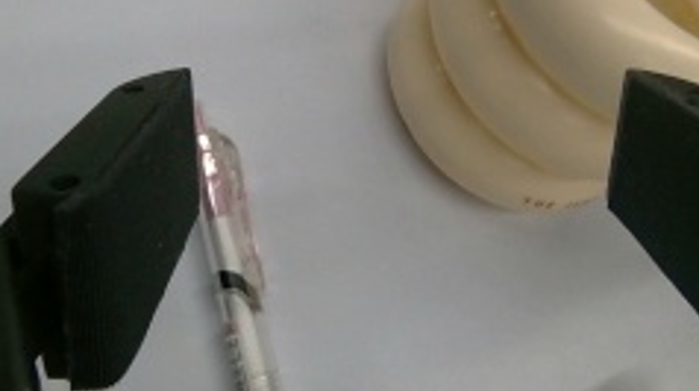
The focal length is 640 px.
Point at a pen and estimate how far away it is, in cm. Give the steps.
Position in the image: (236, 271)
Edges: (216, 288), (262, 279)
Size in pixels = sqrt((262 - 216)**2 + (288 - 279)**2) = 47 px
Physical size ~ 1.3 cm
Depth = focal length * physical size / size in pixels = 640 * 1.3 / 47 = 17.7 cm
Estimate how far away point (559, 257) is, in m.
0.234
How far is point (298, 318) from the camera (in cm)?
18.8
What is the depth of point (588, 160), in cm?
18.9
